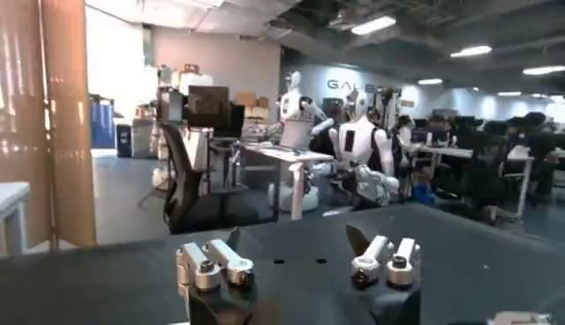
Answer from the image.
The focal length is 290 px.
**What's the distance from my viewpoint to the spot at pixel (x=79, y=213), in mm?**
2044

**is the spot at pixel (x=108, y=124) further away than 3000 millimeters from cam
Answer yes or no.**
Yes.

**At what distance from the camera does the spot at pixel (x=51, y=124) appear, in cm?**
201.4

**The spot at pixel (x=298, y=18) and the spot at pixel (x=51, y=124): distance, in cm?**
557.0

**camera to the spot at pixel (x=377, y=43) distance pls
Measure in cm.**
642.7

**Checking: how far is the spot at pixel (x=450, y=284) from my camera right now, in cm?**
48.2

